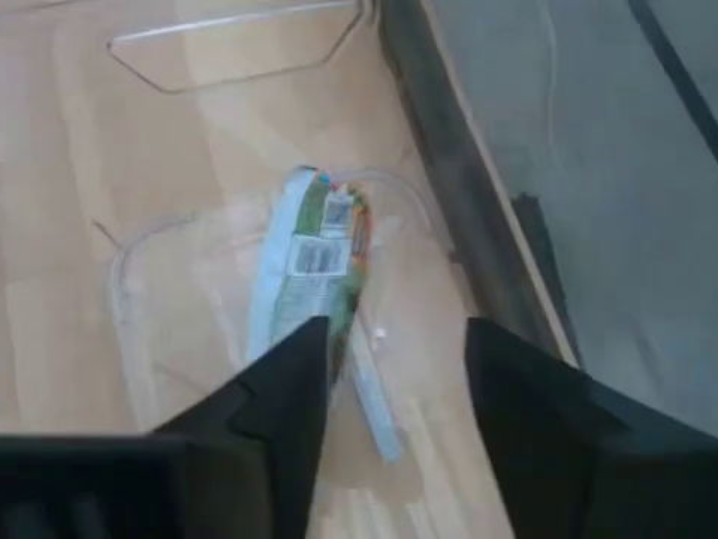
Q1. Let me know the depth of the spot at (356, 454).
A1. Roughly 201 millimetres from the viewpoint.

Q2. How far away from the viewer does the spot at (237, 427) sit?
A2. Looks like 61 millimetres.

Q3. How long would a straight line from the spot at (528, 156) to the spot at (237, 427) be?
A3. Roughly 241 millimetres in a straight line.

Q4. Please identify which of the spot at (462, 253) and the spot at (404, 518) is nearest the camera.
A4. The nearer one is the spot at (404, 518).

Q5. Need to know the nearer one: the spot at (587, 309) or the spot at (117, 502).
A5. Looks like the spot at (117, 502).

